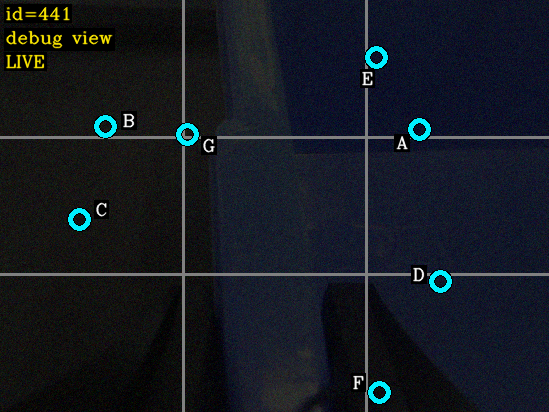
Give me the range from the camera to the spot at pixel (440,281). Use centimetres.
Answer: About 28.9 centimeters.
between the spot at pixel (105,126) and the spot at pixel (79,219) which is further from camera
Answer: The spot at pixel (105,126).
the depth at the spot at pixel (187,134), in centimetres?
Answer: About 71.7 centimeters.
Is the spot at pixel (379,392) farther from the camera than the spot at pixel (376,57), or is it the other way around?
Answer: The spot at pixel (376,57).
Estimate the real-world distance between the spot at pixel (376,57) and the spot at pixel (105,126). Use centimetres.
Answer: About 57.5 centimeters.
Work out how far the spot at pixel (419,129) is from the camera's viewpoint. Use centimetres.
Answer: About 31.7 centimeters.
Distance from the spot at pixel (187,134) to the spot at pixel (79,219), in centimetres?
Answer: About 22.1 centimeters.
